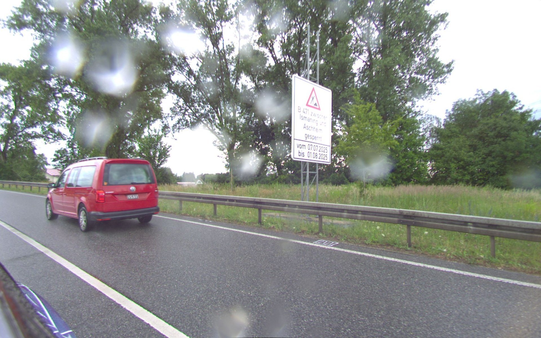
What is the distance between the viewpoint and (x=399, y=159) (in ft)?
89.9

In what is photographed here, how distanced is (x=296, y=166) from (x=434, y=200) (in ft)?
74.9

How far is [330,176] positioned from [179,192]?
29.6m

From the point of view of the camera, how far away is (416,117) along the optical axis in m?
30.0

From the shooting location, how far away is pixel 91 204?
21.9ft

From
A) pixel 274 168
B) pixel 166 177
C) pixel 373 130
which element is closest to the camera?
pixel 166 177

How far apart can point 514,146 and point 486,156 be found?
2.68m

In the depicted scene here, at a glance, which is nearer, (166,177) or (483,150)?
(166,177)

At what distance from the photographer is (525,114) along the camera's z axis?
26.2m

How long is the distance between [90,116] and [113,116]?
2836 millimetres

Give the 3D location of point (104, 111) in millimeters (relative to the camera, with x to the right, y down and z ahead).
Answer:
(-21188, -7175, 36800)

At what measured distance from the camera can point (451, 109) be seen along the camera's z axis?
34.6 metres

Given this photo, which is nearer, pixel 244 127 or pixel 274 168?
pixel 244 127

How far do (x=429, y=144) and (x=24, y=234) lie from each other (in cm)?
3921

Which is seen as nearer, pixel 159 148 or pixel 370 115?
pixel 370 115

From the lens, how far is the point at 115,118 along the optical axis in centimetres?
3847

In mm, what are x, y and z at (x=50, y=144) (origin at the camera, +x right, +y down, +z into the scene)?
(-46466, -4955, 60558)

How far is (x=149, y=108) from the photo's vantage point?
158 feet

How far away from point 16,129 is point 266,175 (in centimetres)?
5149

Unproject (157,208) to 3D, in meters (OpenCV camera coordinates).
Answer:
(-2.37, 0.85, 6.11)

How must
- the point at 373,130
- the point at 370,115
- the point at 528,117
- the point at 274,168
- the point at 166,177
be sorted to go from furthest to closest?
1. the point at 274,168
2. the point at 528,117
3. the point at 370,115
4. the point at 373,130
5. the point at 166,177

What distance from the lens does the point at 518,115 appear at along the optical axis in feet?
86.8

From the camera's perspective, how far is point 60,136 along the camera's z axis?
6046 cm
